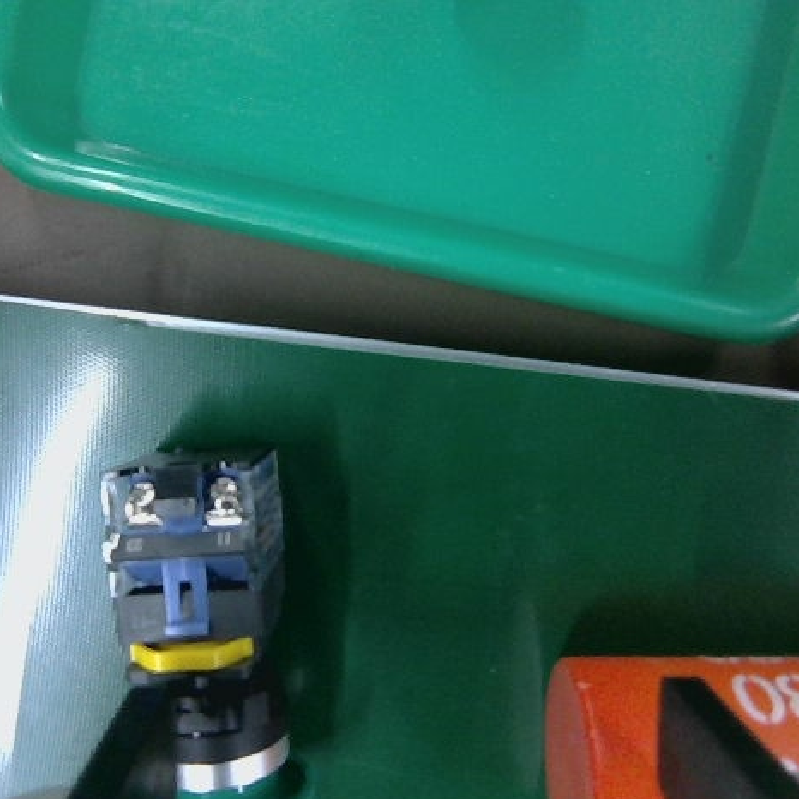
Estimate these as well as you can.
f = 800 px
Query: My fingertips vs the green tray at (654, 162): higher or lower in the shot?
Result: lower
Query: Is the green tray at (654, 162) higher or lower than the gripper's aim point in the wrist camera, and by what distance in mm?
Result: up: 123 millimetres
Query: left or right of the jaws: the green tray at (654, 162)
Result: right
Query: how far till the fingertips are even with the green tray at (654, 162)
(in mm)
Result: approx. 95 millimetres
